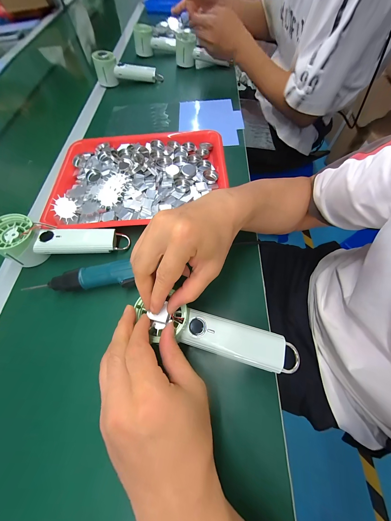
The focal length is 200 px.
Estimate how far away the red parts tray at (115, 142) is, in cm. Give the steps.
Endpoints: (47, 199), (229, 185)
Real size ≈ 36.0 cm
Size in pixels = √((229 - 47)² + (199 - 185)²) = 183 px
Depth = focal length · real size / size in pixels = 200 · 36.0 / 183 = 39.3 cm
